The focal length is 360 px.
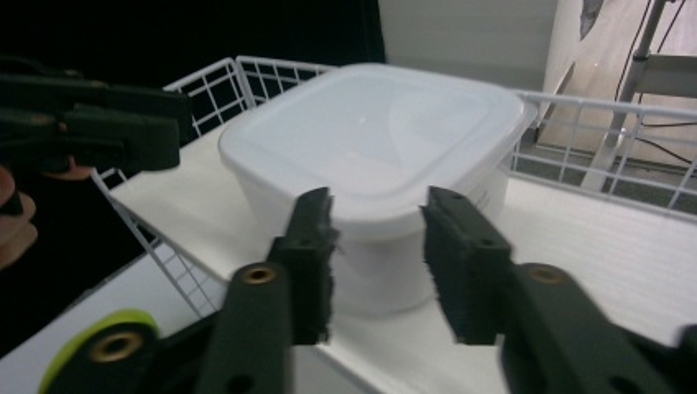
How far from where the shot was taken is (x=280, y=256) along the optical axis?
0.256ft

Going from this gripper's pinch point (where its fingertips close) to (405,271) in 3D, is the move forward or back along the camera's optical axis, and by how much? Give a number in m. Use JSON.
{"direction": "forward", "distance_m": 0.023}

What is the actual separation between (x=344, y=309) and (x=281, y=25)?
1.363m

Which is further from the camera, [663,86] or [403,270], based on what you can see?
[663,86]

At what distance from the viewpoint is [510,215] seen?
0.195 metres

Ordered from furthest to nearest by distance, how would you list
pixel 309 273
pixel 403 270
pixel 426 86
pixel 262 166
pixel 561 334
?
pixel 426 86 → pixel 262 166 → pixel 403 270 → pixel 309 273 → pixel 561 334

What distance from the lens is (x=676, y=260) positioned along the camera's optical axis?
0.529 feet

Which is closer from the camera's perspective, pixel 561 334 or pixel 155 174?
pixel 561 334

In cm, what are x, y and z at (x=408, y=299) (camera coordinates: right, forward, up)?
(2.6, 15.3, -4.4)

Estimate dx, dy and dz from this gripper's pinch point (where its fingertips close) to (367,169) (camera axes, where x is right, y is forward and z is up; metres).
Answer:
(-0.001, 0.028, 0.019)

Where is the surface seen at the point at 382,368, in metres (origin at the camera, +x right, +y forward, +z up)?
(0.014, 0.140, -0.067)

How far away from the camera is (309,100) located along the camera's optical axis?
0.643 feet

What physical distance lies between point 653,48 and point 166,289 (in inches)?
66.80

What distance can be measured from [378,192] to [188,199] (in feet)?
0.589

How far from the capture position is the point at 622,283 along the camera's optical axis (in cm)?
15.6

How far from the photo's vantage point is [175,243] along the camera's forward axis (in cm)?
21.9

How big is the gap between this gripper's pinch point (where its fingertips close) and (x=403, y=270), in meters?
0.031

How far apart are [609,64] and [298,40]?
1786 mm

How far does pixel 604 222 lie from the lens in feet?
0.598

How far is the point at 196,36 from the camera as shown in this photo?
110.9 cm

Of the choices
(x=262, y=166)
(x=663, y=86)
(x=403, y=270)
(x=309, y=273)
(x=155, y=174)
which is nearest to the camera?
(x=309, y=273)

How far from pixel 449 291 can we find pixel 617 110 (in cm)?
15.3

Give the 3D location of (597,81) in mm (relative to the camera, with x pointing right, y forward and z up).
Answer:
(1339, 1890, 625)

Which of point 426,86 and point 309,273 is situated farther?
point 426,86

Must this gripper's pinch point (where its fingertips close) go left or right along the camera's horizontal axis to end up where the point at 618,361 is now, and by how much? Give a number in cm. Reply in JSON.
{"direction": "right", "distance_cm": 2.7}

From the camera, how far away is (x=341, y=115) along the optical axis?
17.9 centimetres

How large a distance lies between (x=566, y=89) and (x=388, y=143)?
2.130 metres
